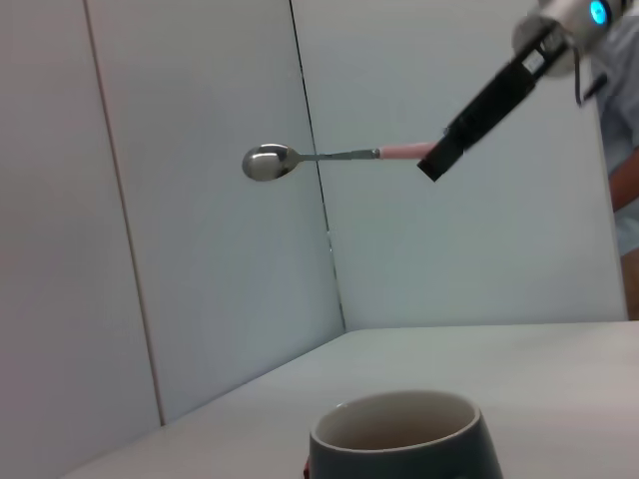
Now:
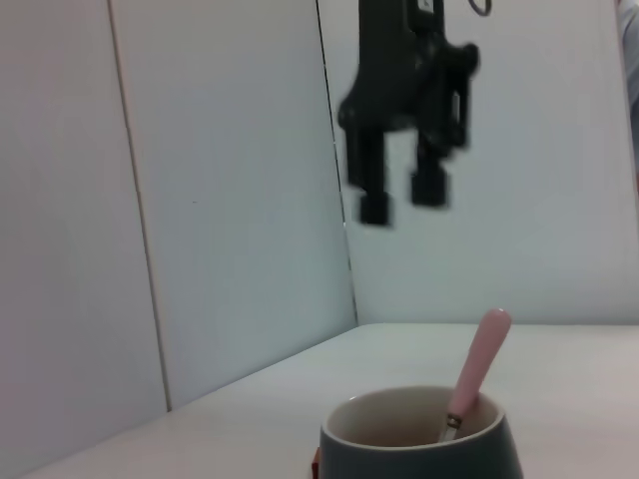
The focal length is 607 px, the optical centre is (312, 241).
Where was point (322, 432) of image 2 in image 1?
[311, 438]
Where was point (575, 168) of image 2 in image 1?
[548, 171]
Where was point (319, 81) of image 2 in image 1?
[297, 94]
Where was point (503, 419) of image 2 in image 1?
[480, 419]
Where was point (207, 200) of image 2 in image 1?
[192, 216]
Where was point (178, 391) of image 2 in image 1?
[170, 405]
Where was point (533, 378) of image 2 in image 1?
[515, 377]
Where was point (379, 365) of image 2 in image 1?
[367, 371]
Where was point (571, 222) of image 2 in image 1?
[546, 223]
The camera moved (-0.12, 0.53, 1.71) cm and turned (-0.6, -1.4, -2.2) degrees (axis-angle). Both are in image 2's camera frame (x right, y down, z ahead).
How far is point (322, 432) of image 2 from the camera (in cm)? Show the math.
In image 1: (311, 438)
Lens distortion: small
Corrected for the turn = (311, 438) rotated by (0.6, 1.4, 2.2) degrees = (318, 431)
Shift in x = 318 - 322 = -4 px, too small to triangulate
Estimated depth ≈ 25.6 cm
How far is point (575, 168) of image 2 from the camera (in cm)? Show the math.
In image 1: (548, 171)
Lens distortion: small
Corrected for the turn = (548, 171) rotated by (0.6, 1.4, 2.2) degrees = (568, 173)
Shift in x = 568 - 575 = -7 px, too small to triangulate
Estimated depth ≈ 72.9 cm
